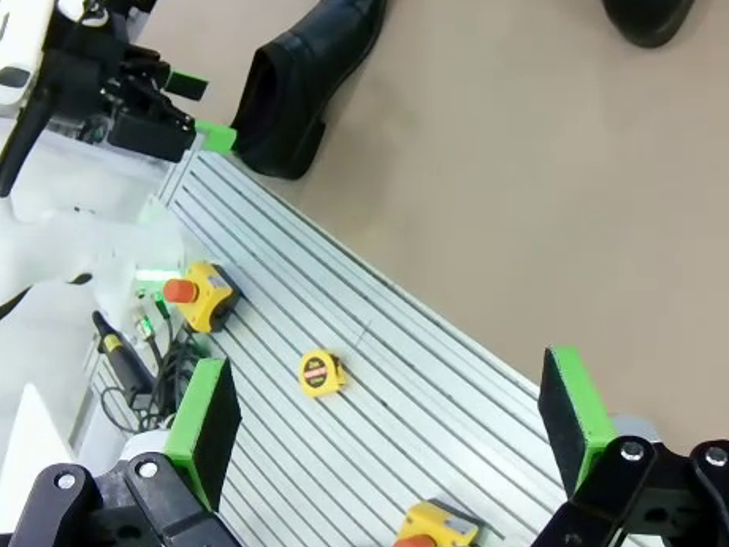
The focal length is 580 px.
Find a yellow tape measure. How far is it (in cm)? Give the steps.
Location: (322, 373)
Endpoints: (310, 350), (329, 394)
Apparent size = √((329 − 310)² + (394 − 350)²) = 48 px
Real size ≈ 6.1 cm
Depth = focal length × real size / apparent size = 580 × 6.1 / 48 = 73.7 cm
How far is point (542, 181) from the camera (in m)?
0.48
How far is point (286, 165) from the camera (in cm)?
60.4
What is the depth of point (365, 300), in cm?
71.9
